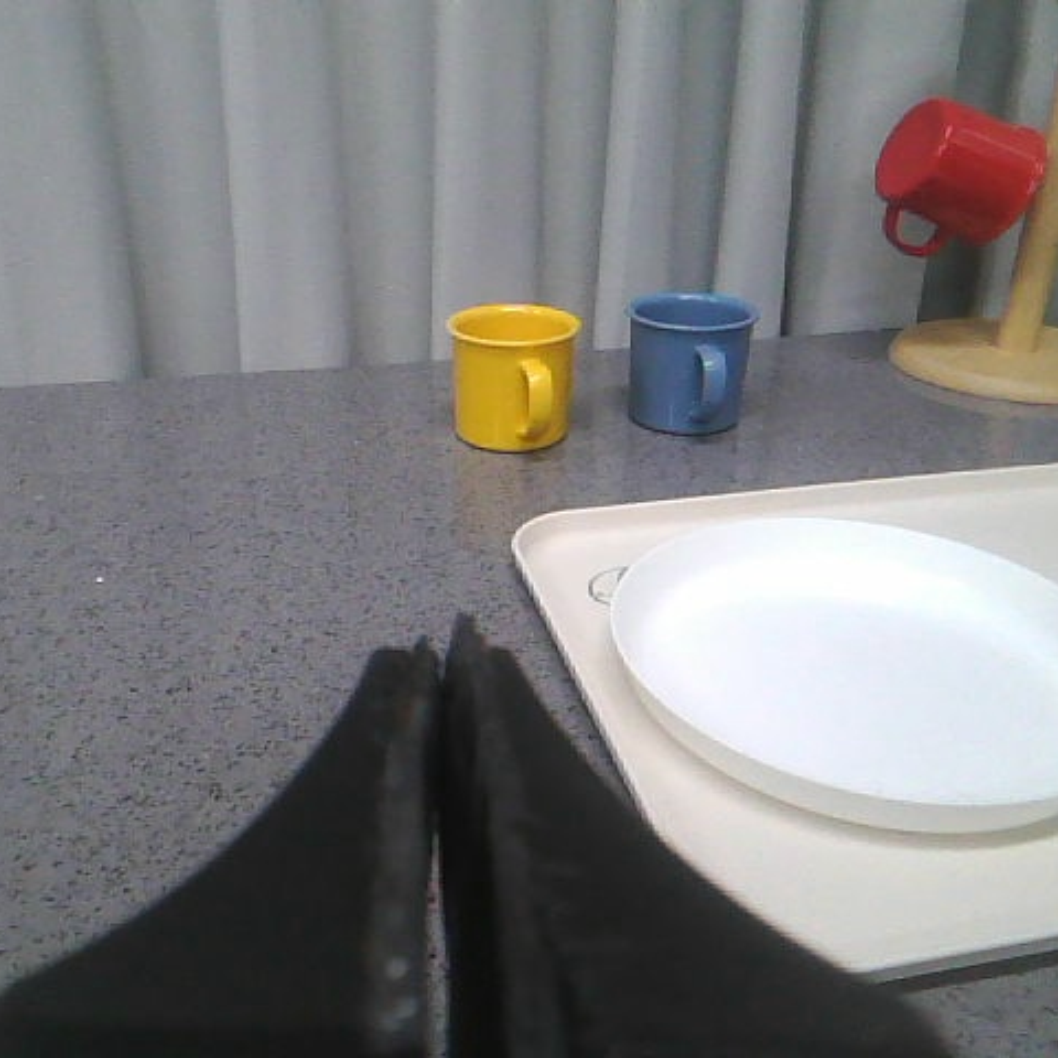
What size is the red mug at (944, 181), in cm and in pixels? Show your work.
Real span ≈ 9.4 cm
Edges: (881, 158), (1024, 210)
Span in pixels = √((1024 - 881)² + (210 - 158)²) = 152 px
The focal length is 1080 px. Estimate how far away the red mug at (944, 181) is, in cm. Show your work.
Depth = focal length × real span / span in pixels = 1080 × 9.4 / 152 = 66.8 cm
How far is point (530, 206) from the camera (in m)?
0.772
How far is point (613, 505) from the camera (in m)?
0.530
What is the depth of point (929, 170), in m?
0.662
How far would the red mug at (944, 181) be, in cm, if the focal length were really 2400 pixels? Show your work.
Depth = focal length × real span / span in pixels = 2400 × 9.4 / 152 = 148.4 cm
